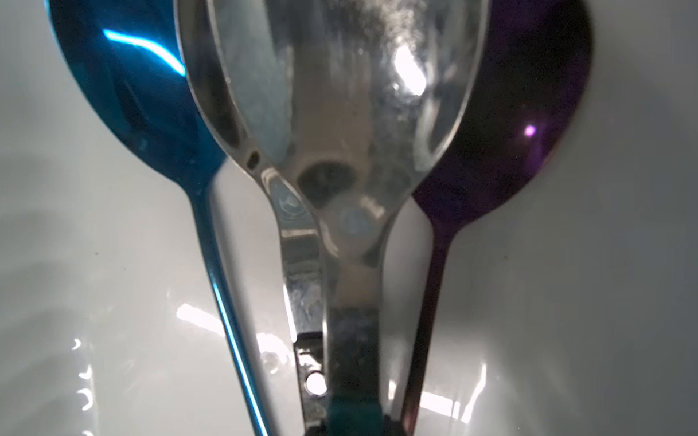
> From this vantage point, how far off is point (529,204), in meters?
0.103 m
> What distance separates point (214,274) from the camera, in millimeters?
118 mm
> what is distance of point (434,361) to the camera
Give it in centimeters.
12.0 cm
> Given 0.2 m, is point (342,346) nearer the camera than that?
Yes
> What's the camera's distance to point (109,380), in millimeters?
134 mm
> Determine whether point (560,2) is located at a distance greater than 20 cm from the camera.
No
